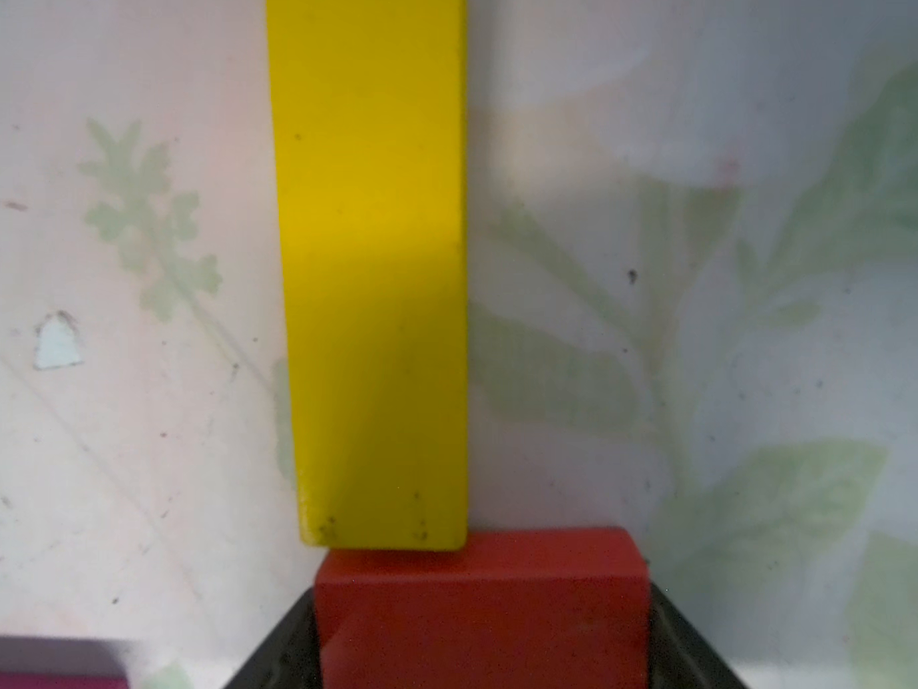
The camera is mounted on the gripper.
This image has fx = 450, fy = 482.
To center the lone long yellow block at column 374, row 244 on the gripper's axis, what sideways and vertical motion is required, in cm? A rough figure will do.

1 cm to the left, 7 cm up

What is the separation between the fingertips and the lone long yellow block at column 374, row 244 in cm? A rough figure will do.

7 cm

